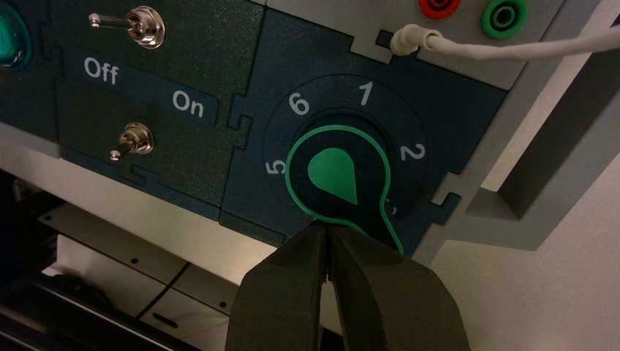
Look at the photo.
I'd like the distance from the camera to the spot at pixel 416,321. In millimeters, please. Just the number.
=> 69
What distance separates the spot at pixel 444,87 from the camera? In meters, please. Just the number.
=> 0.120
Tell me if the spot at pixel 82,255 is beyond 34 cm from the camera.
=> yes
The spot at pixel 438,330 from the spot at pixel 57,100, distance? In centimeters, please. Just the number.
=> 19.8
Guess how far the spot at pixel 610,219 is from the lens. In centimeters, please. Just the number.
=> 21.1
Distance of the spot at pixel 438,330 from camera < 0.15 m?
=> yes
